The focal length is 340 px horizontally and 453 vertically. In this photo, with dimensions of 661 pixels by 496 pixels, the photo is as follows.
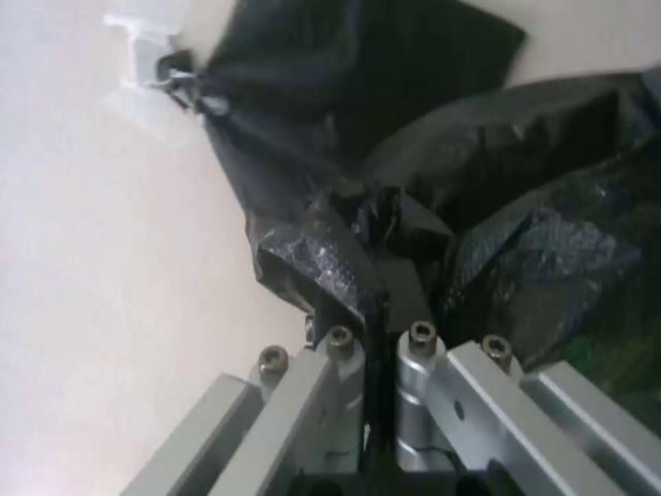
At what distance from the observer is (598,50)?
1.225 feet

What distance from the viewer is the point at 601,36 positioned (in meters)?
0.366

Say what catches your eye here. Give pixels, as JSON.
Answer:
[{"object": "trash bag", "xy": [344, 269]}]

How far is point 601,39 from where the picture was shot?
0.368 metres
